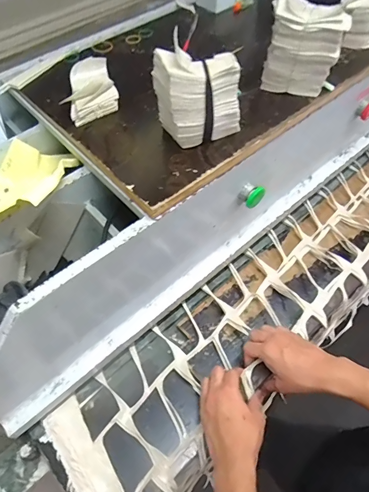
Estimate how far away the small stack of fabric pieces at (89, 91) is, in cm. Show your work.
Edge pixels: (58, 104), (113, 81)
Real span ≈ 9.3 cm
Apparent span = √((113 − 58)² + (104 − 81)²) = 60 px
Focal length ≈ 350 px
Depth = focal length × real span ÷ apparent span = 350 × 9.3 ÷ 60 = 54.3 cm
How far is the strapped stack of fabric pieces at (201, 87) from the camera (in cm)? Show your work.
Edge pixels: (177, 26), (178, 144)
Real span ≈ 15.6 cm
Apparent span = √((178 − 177)² + (144 − 26)²) = 118 px
Depth = focal length × real span ÷ apparent span = 350 × 15.6 ÷ 118 = 46.3 cm
